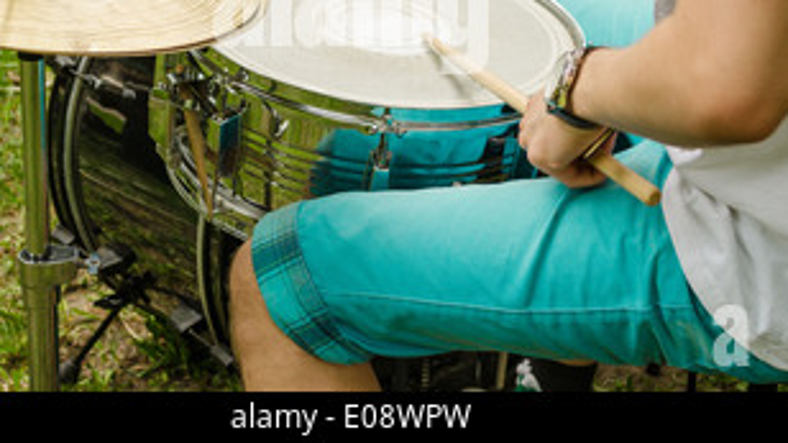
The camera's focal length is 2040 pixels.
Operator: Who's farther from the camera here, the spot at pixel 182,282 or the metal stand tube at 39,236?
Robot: the spot at pixel 182,282
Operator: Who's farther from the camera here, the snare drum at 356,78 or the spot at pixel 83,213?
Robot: the spot at pixel 83,213
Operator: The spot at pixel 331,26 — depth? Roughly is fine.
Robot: approximately 173 centimeters
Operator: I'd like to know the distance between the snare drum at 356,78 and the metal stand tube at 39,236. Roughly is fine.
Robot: approximately 28 centimeters
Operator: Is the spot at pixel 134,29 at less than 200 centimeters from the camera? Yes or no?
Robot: yes
